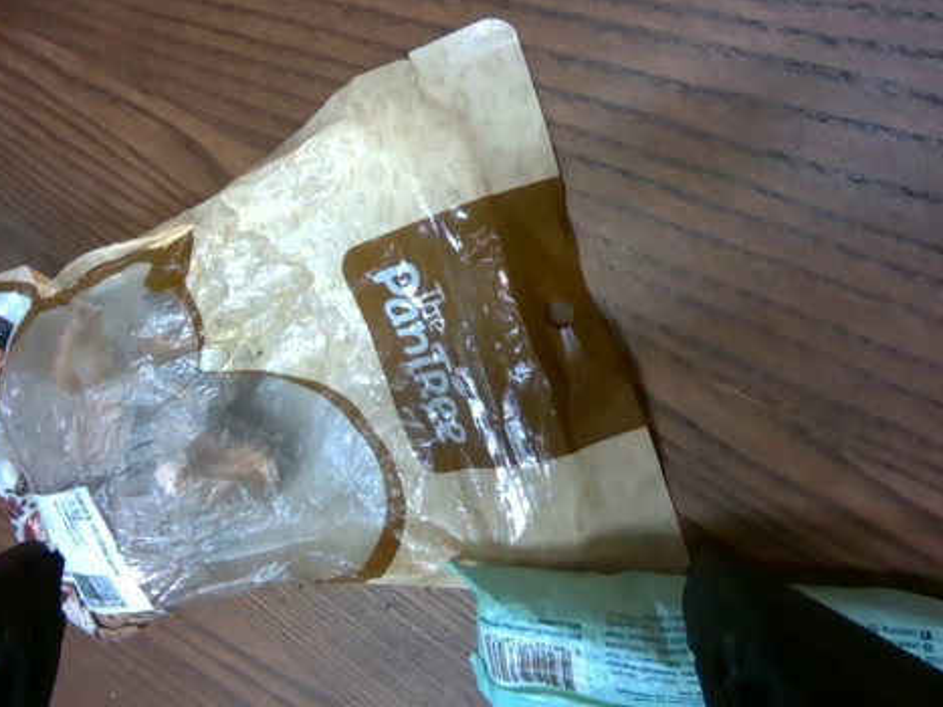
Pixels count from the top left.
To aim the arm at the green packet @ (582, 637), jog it 4.8 cm to the right and 6.4 cm down.
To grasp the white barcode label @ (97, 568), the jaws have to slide left.
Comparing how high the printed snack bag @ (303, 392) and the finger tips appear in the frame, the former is higher.
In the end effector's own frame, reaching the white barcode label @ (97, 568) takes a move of 9.8 cm to the left, 8.9 cm down and 9.4 cm forward.
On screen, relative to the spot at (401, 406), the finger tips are lower.
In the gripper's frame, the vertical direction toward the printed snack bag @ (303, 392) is down.
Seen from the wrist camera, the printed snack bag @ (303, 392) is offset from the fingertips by 2.6 cm to the left.
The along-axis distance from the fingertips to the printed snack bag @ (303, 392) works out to 9.8 cm.
